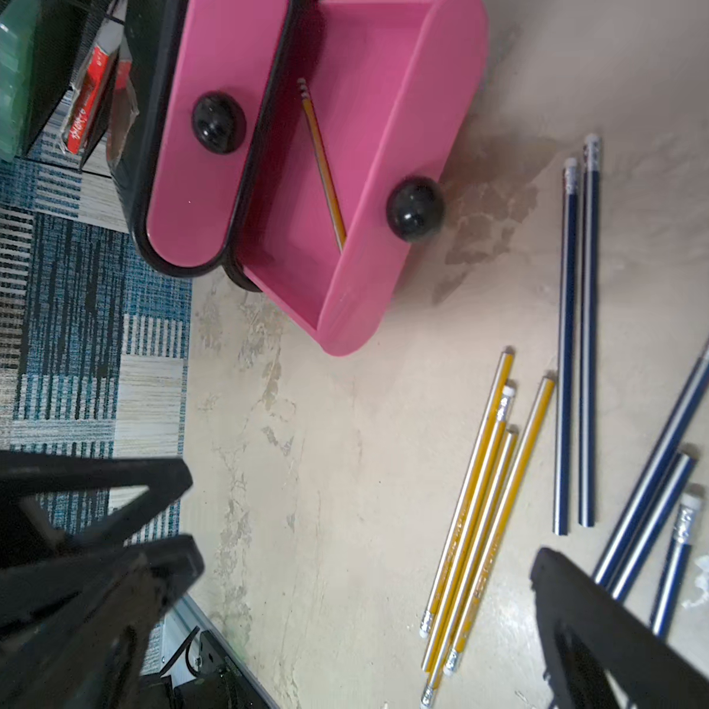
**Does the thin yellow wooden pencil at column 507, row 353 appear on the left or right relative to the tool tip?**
Right.

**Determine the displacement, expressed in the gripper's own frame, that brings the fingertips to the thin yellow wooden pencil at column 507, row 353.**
10.0 cm right, 2.2 cm down, 15.7 cm forward.

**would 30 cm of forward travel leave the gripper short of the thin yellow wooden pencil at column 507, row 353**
Nope.

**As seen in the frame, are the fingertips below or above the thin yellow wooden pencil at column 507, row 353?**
Below.

